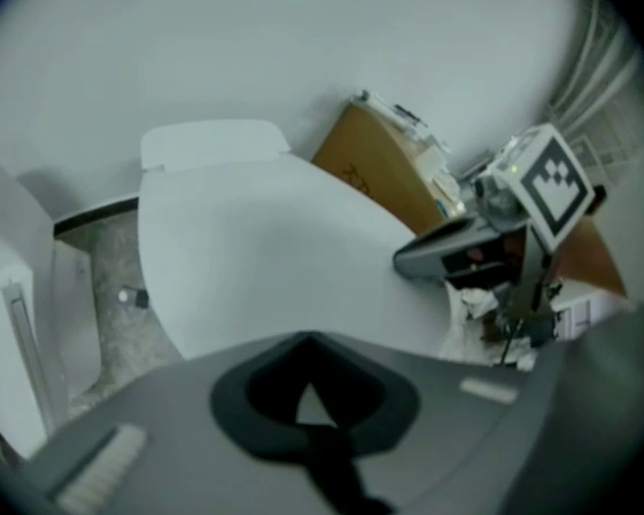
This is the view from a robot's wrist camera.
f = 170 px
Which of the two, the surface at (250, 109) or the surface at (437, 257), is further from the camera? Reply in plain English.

The surface at (250, 109) is deeper.

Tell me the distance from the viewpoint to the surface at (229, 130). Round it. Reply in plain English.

I'd estimate 36 centimeters.

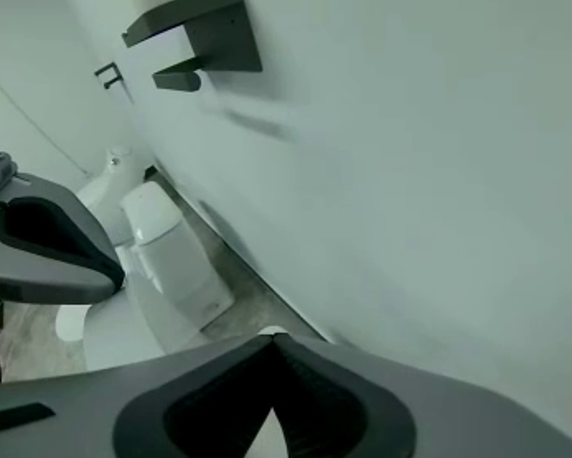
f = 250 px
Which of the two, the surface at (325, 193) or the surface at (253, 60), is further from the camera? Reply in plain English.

The surface at (325, 193) is deeper.

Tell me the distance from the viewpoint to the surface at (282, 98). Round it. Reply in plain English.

I'd estimate 26 centimeters.

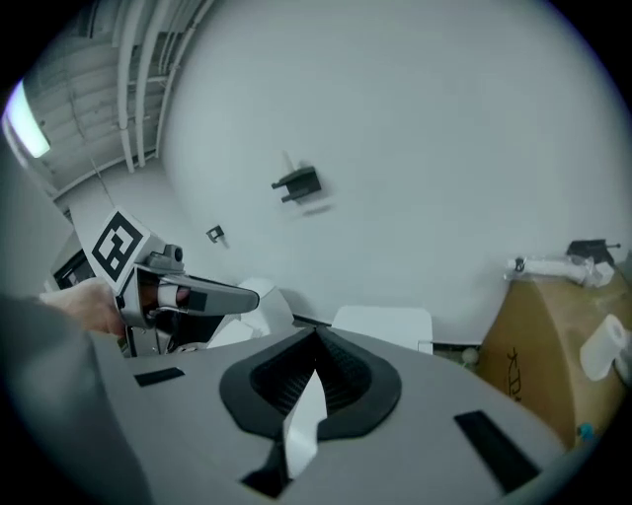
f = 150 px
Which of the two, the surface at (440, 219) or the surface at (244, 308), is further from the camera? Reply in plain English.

The surface at (440, 219) is deeper.

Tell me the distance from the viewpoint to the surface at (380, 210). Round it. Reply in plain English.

I'd estimate 50 centimeters.

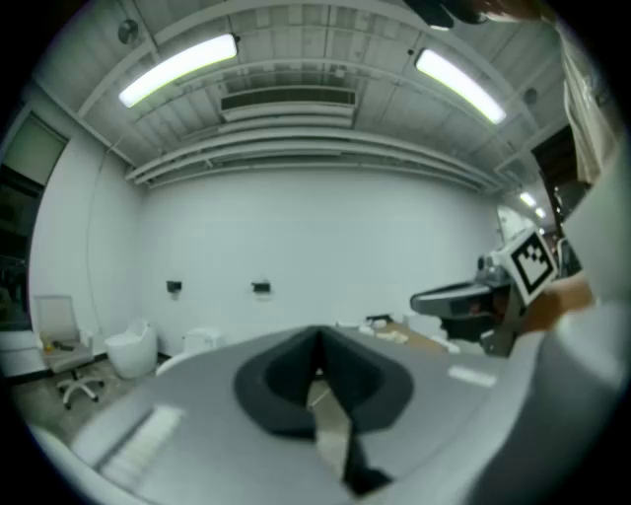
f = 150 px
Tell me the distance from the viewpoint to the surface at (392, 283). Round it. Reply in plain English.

I'd estimate 154 centimeters.

